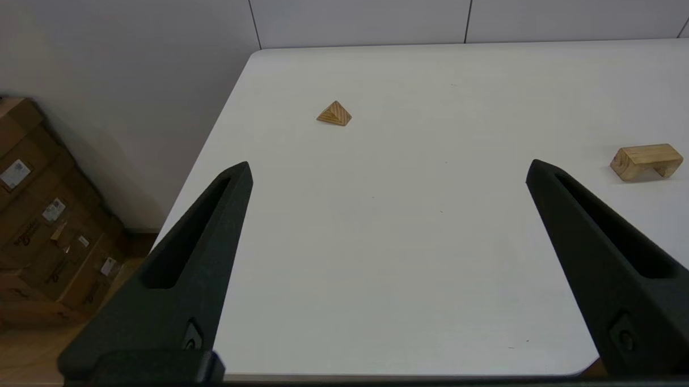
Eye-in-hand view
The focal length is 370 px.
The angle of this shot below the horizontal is 47°.
